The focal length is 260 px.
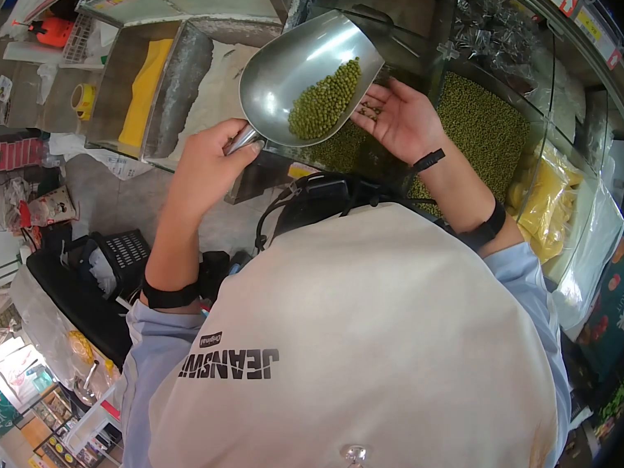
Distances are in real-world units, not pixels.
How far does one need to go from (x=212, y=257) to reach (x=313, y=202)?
0.151 m

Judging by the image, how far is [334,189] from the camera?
1.038 ft

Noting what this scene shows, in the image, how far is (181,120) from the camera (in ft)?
2.005

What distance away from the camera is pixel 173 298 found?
0.835 ft

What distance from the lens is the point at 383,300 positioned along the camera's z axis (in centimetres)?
15.1

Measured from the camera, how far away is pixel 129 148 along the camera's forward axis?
677 millimetres

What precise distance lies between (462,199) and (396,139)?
100 mm

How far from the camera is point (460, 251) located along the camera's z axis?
164mm

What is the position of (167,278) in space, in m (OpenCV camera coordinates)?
(-0.151, 0.049, 0.233)

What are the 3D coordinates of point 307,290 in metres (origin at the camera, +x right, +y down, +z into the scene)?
(-0.003, 0.036, 0.159)

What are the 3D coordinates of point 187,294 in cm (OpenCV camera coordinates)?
(-14.4, 7.3, 26.6)

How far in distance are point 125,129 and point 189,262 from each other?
785mm

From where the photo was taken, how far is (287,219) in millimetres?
346

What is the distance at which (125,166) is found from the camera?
1149mm

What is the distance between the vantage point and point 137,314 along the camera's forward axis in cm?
24.6

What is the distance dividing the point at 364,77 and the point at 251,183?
0.396 metres

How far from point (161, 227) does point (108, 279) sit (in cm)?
155.7
